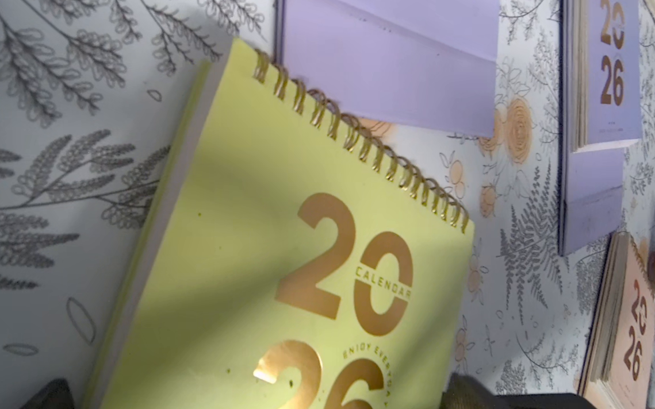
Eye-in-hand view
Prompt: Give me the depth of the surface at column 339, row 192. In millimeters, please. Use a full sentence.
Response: The surface at column 339, row 192 is at a depth of 136 millimeters.

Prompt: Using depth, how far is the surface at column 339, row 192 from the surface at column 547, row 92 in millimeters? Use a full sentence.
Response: The surface at column 339, row 192 and the surface at column 547, row 92 sit about 237 millimeters from each other.

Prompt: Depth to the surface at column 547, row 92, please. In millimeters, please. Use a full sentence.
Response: The camera sees the surface at column 547, row 92 at a depth of 306 millimeters.

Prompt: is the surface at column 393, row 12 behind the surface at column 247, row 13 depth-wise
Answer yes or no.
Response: yes

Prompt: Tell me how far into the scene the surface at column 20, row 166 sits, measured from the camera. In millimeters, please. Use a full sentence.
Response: The distance from the camera to the surface at column 20, row 166 comes out to 79 millimeters.

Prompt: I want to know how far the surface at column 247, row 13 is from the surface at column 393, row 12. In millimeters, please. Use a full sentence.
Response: A straight line from the surface at column 247, row 13 to the surface at column 393, row 12 would be 73 millimeters long.

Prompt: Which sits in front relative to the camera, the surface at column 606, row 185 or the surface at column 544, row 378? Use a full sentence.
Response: The surface at column 606, row 185 and the surface at column 544, row 378 differ in depth, and the closer of them is the surface at column 544, row 378.

